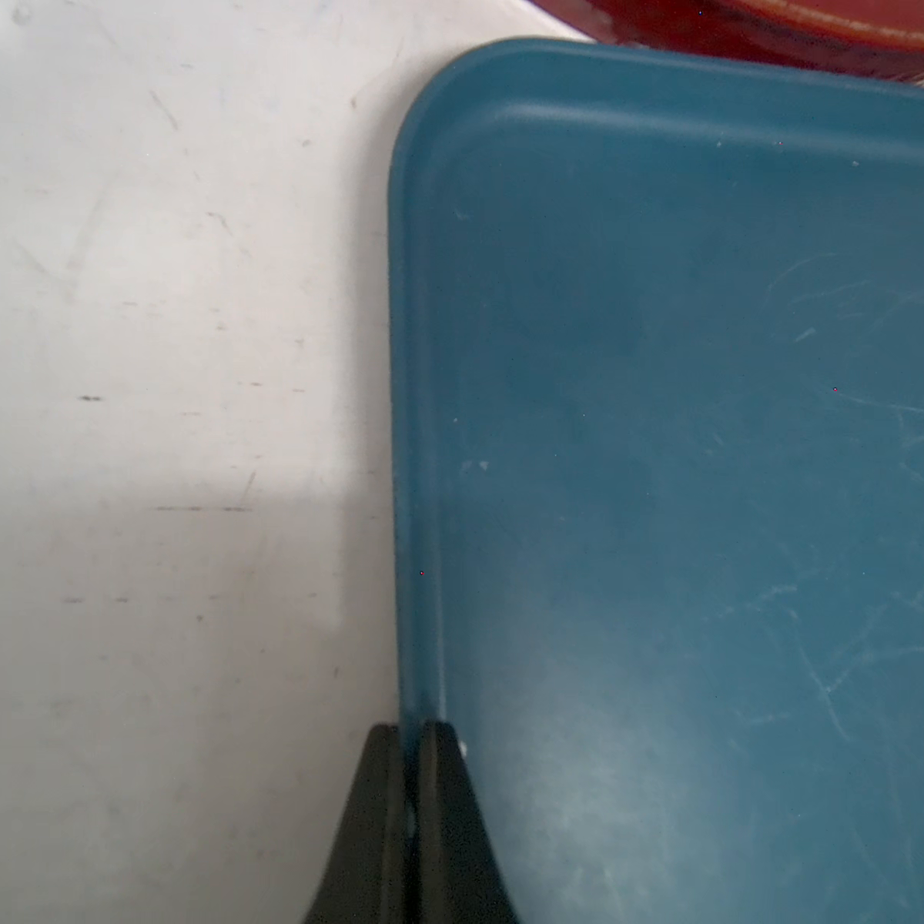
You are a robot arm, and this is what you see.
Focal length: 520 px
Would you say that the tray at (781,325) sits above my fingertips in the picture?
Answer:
Yes.
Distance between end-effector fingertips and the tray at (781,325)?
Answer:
Roughly 11.4 centimeters.
